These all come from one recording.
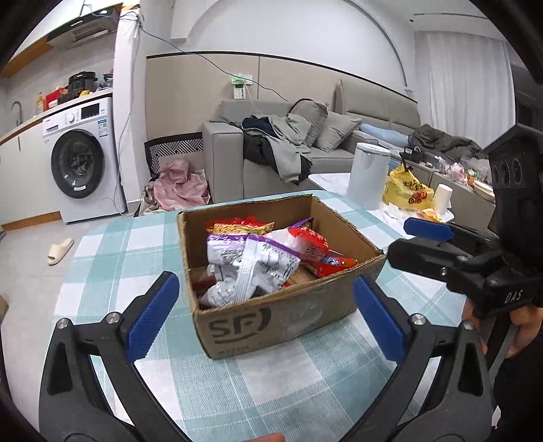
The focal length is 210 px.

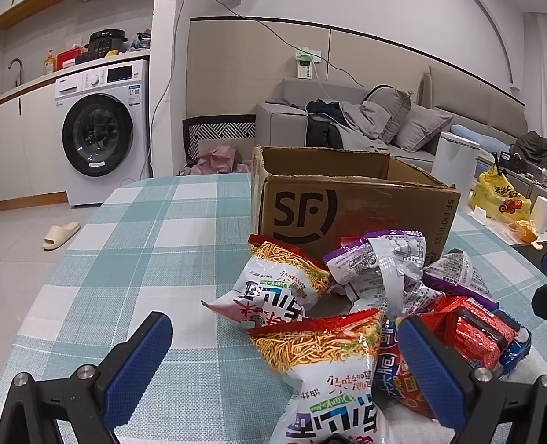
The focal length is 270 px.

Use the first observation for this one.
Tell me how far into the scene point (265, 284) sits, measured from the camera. 0.21 m
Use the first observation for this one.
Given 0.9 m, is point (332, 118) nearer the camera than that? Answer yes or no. no
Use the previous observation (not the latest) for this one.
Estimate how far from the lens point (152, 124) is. 2.24 m
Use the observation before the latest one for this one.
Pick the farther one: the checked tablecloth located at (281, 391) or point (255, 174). point (255, 174)
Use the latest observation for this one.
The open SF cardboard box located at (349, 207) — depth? 0.29 m
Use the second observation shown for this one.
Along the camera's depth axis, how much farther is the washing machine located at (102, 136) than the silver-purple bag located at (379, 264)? 1.61 m
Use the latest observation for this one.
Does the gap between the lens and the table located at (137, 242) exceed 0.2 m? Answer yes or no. yes
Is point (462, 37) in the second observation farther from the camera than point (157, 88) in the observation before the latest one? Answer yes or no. yes
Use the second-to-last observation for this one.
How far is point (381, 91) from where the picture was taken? 2.72 m
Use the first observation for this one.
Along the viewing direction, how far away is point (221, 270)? 0.24 m
